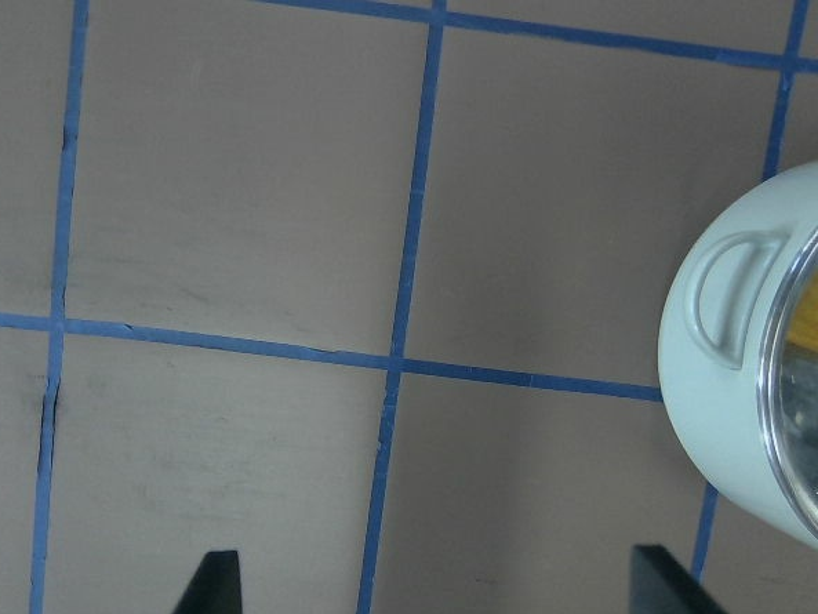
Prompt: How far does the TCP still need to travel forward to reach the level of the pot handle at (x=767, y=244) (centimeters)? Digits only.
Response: 18.8

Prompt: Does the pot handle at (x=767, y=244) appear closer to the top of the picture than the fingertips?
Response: yes

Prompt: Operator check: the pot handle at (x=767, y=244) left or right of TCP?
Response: right

